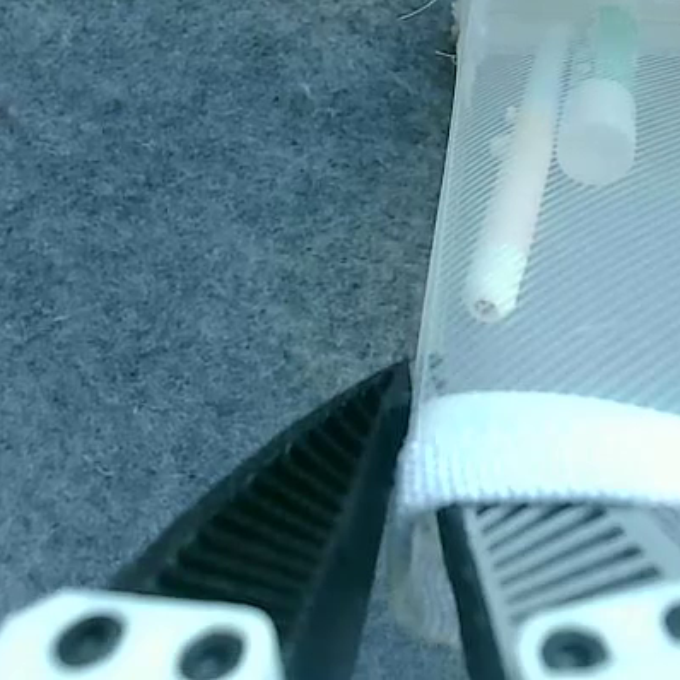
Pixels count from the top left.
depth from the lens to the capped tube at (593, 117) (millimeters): 261
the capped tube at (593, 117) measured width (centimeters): 2.2
